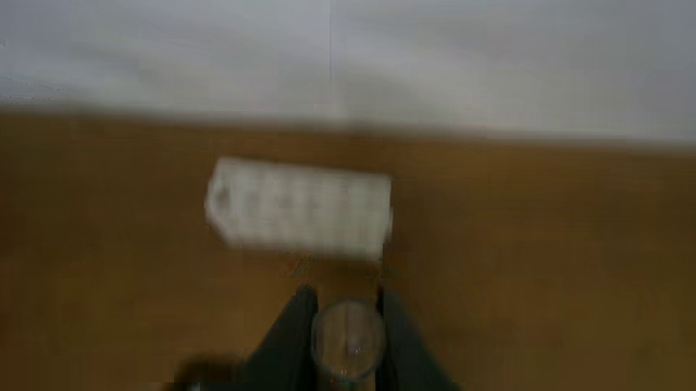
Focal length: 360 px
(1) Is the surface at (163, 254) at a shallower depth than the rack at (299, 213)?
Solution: no
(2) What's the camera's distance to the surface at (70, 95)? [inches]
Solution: about 18.3 inches
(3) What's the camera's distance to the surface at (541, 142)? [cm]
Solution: about 50.0 centimeters
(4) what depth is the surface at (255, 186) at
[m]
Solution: about 0.363 meters
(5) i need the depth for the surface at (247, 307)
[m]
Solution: about 0.391 meters
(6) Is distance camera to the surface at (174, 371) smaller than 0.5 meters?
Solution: yes
